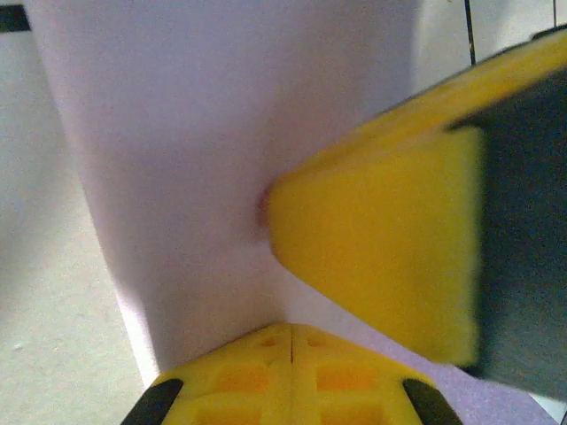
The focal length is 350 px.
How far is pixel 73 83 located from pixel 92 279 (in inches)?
1.41

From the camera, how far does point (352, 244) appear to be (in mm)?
55

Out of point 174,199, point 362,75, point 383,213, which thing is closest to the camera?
point 383,213

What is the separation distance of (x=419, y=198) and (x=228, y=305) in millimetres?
55

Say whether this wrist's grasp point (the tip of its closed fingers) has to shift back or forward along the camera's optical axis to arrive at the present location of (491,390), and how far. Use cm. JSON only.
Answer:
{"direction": "forward", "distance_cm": 8.6}

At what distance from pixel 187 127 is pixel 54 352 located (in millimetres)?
50

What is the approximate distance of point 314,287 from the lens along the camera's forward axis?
0.065 meters

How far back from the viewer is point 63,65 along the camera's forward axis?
0.199 feet

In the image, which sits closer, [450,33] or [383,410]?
[383,410]

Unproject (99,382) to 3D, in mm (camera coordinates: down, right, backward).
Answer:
(33, -36, -68)

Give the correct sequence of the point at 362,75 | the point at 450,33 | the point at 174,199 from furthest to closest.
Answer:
the point at 450,33
the point at 362,75
the point at 174,199

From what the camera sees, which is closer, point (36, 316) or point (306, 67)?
point (36, 316)

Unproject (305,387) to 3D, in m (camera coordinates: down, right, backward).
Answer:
(0.031, 0.004, -0.062)

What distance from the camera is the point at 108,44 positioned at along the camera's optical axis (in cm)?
6.5

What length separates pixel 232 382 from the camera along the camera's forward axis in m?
0.071

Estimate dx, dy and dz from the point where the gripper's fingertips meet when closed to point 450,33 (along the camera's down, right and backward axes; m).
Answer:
(-0.104, 0.063, -0.039)

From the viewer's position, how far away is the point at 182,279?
0.252 ft

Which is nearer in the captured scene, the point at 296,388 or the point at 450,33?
the point at 296,388

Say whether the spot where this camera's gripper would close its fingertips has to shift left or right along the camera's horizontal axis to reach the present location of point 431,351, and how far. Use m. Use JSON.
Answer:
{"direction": "right", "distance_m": 0.020}

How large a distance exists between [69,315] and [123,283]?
0.035ft

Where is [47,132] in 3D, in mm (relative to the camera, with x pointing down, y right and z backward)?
(-14, -41, -60)

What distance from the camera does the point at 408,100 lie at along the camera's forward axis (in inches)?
3.20

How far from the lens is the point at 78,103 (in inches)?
2.46

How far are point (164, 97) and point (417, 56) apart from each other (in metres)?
0.093

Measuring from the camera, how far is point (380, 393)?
0.060m

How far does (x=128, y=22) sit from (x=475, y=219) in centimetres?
6.9

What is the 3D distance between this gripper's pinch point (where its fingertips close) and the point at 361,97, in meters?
0.074
